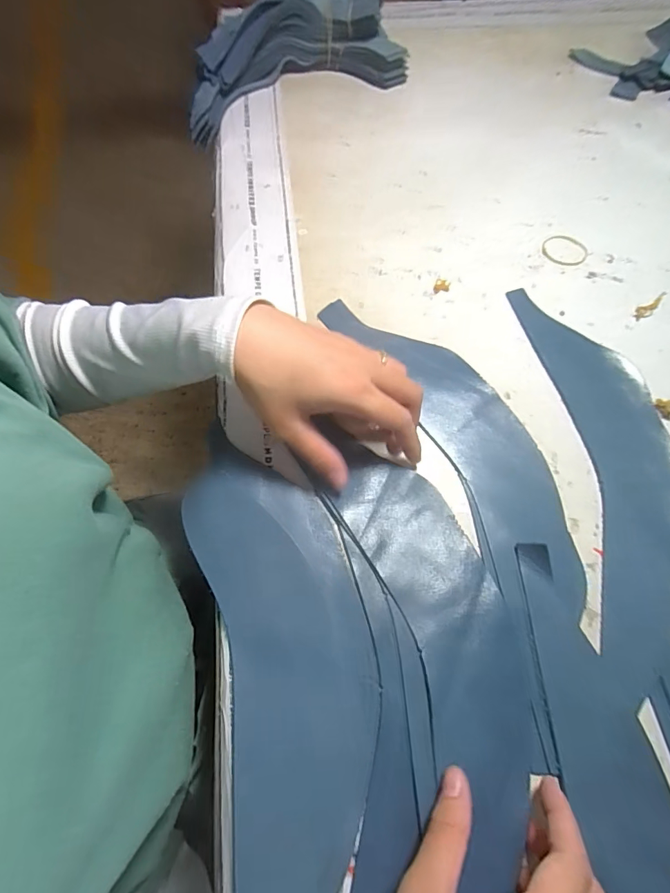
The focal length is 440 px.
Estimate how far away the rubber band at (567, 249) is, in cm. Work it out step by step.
Endpoints: (542, 242), (586, 260)
True span ≈ 4.3 cm
Span in the image = √((586 - 542)² + (260 - 242)²) = 48 px
Depth = focal length · true span / span in the image = 440 · 4.3 / 48 = 39.4 cm
